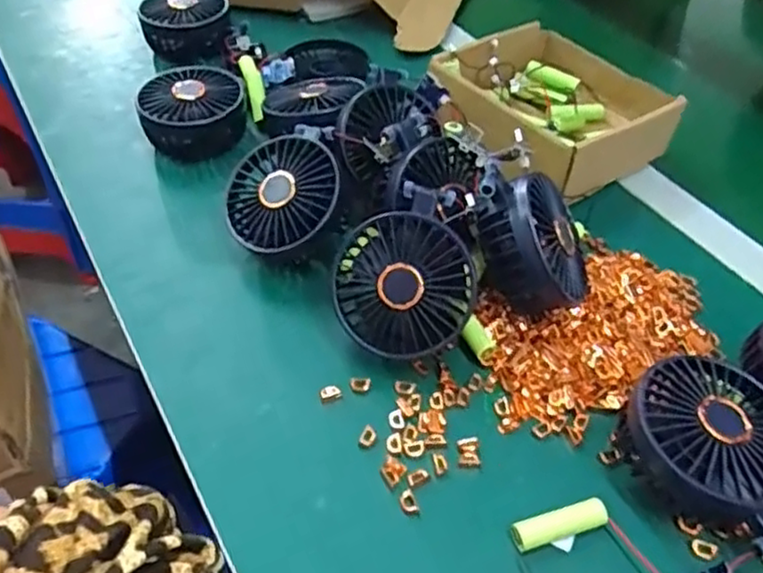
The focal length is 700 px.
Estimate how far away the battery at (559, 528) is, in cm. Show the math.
Endpoints: (513, 541), (607, 510)
Actual size ≈ 5.2 cm
Size in the image = sqrt((607 - 513)^2 + (541 - 510)^2) = 99 px
Distance from the camera = focal length * actual size / size in the image = 700 * 5.2 / 99 = 36.8 cm
